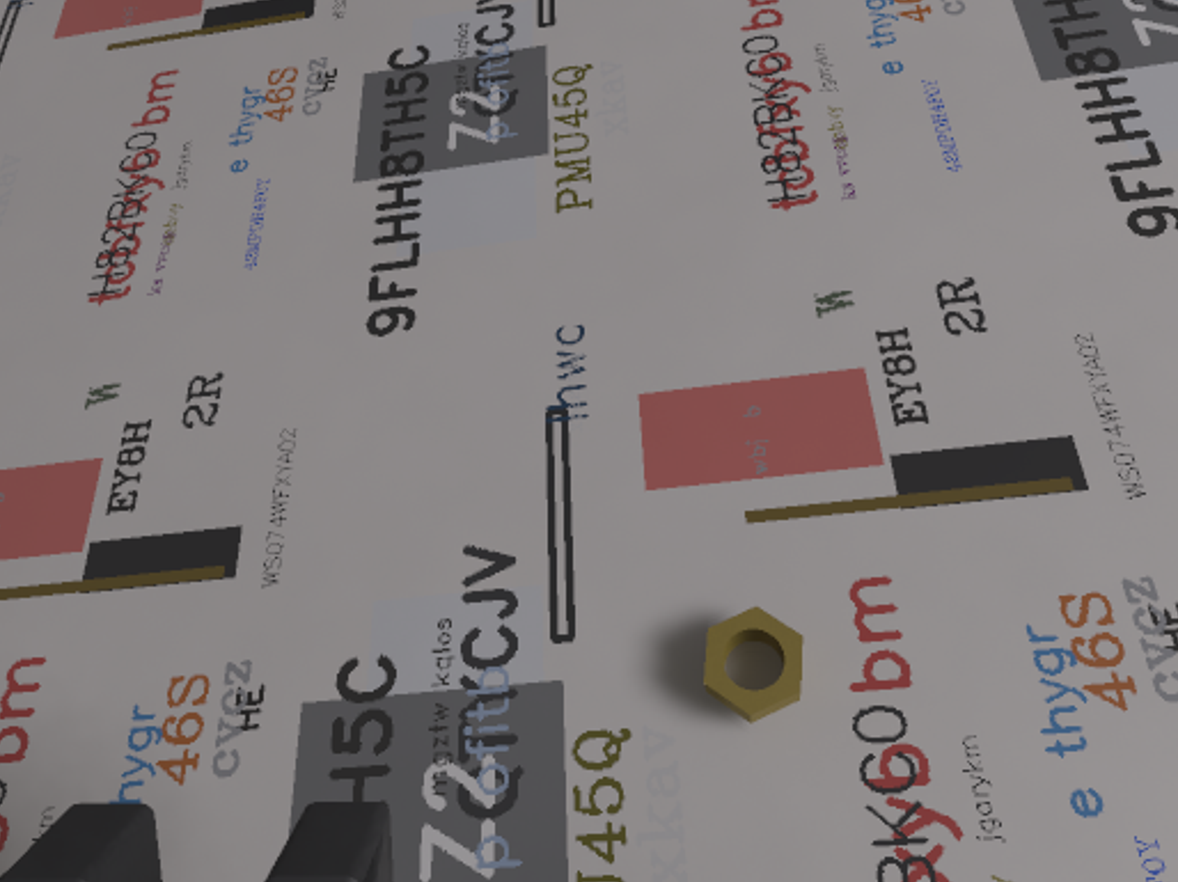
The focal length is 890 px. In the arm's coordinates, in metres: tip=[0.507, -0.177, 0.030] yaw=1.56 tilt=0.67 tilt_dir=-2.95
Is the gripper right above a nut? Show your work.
Nut: pixel (768, 635)
Where the gripper would land if it went straight down: (443, 874)
Gap right in the picture ≈ 0.069 m
Gap up in the picture ≈ 0.043 m
Picture right, in the arm's axes = (cos(yaw), sin(yaw)) = (cos(1.56), sin(1.56)) = (0.011, 1.000)
Picture up, in the arm's axes = (-sin(yaw), cos(yaw)) = (-1.000, 0.011)
Move = gap right * picture right + gap up * picture up = 0.069 * (0.011, 1.000) + 0.043 * (-1.000, 0.011) = (-0.042, 0.069) m
Target = tip + move = (0.507, -0.177) + (-0.042, 0.069) = (0.465, -0.108) m
Length of the move = sqrt((-0.042)^2 + 0.069^2) = 0.081 m
Lined up (within 0.02 m)? 0.081 >= 0.02, so no
